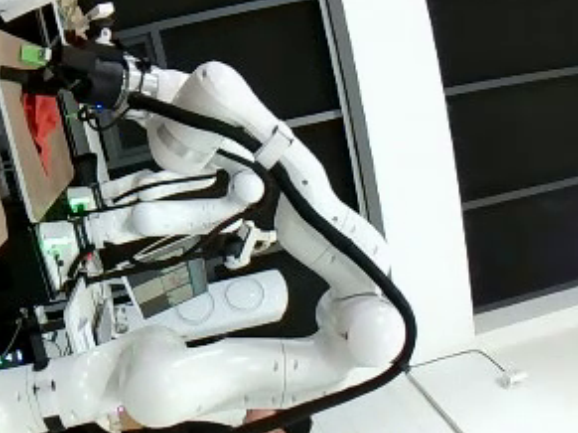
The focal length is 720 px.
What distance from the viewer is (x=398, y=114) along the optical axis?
4722 millimetres

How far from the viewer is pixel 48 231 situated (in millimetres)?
2062

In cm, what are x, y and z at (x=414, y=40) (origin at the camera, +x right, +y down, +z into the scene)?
(84.9, -116.7, 466.5)

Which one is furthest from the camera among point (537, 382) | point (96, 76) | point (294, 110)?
point (294, 110)

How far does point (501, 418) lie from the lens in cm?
418.8

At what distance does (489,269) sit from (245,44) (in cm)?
241.8

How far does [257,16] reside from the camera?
471.0 cm

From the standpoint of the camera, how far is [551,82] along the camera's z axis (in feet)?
16.769

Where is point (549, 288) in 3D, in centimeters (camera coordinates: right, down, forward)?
(207.0, 53.6, 543.6)

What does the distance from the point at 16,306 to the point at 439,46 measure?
3.719 meters

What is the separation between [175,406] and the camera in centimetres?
97.0

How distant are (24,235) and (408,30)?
337.7cm

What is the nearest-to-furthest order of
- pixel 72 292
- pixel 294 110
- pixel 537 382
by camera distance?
pixel 72 292
pixel 537 382
pixel 294 110

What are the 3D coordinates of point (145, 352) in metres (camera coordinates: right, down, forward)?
(-0.199, 0.190, 0.980)

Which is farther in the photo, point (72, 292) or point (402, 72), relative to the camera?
point (402, 72)

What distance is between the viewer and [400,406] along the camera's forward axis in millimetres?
4554

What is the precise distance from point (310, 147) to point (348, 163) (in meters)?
0.296

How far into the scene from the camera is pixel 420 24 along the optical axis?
465.9cm

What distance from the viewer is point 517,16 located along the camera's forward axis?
4.957 meters

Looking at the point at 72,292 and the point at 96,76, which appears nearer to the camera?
the point at 96,76

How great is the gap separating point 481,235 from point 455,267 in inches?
15.65

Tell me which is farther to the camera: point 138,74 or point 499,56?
point 499,56

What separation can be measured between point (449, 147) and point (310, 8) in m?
1.322
